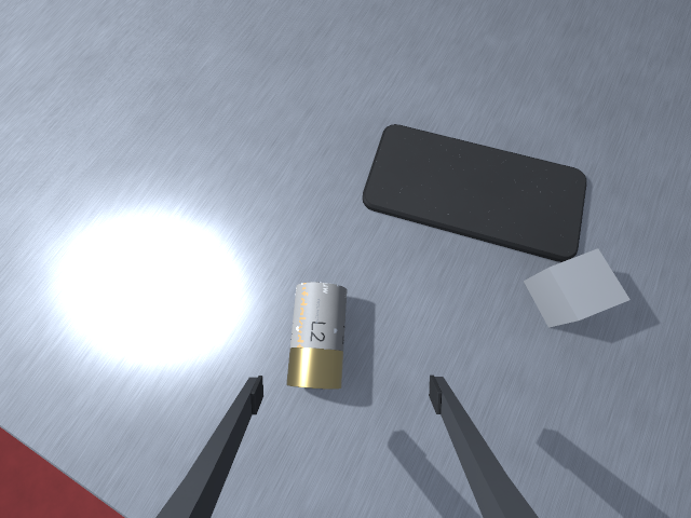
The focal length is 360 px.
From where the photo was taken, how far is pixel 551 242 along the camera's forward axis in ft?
0.82

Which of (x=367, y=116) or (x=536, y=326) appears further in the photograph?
(x=367, y=116)

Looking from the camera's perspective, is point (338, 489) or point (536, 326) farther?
point (536, 326)

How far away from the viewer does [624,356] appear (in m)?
0.23

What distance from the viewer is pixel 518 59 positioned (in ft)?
1.01

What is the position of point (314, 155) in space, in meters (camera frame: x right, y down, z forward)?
(-0.024, -0.081, 0.285)

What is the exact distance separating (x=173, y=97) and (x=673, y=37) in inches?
16.93

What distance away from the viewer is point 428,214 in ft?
0.85

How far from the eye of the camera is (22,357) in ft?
0.80

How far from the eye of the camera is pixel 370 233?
10.40 inches

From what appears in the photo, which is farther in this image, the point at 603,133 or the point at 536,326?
the point at 603,133

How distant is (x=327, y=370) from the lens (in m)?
0.21

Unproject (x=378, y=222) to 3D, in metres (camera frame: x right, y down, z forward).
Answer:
(0.024, -0.027, 0.267)

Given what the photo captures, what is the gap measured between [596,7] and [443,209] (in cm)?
25.3

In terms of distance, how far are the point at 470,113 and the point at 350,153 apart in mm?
103

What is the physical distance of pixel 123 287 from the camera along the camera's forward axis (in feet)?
0.84

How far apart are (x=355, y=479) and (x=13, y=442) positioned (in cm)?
127.7
